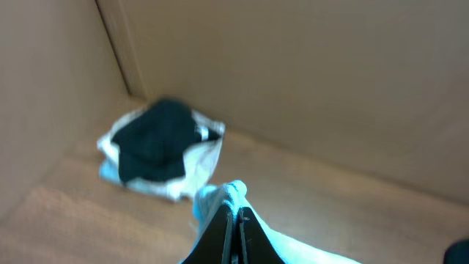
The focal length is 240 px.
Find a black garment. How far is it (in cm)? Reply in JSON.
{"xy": [155, 138], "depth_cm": 57.9}
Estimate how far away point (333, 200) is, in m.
0.708
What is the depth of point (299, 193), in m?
0.705
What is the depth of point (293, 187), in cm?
71.7
